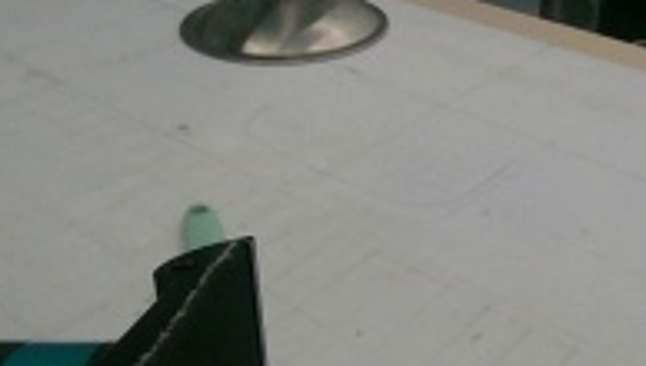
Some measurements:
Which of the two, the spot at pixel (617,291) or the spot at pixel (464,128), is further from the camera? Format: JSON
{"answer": "spot at pixel (464,128)"}
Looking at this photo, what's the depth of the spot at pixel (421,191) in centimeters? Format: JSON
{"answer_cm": 35.3}
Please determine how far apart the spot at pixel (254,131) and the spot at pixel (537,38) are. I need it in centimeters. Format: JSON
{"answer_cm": 23.3}
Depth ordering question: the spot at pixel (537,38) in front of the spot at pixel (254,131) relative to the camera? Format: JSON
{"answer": false}
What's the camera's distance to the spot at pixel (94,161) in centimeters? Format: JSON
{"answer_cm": 39.4}
